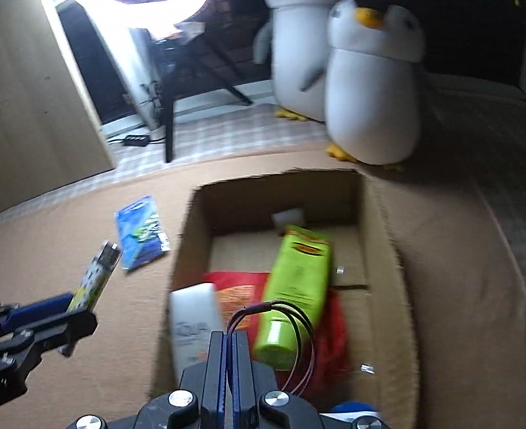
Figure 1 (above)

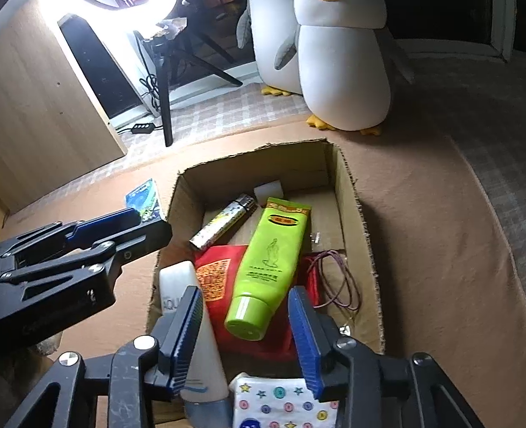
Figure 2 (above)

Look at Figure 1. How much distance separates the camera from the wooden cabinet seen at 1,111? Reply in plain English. In camera coordinates, the wooden cabinet seen at 1,111 has a depth of 37.4 cm.
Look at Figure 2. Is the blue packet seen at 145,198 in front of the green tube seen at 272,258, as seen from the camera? no
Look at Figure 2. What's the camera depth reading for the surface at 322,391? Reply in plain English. From where the picture was taken, the surface at 322,391 is about 6.1 cm away.
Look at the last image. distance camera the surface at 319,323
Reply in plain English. The depth of the surface at 319,323 is 8.8 cm.
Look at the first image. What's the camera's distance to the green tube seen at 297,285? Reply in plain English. Seen from the camera, the green tube seen at 297,285 lies at a depth of 21.9 cm.
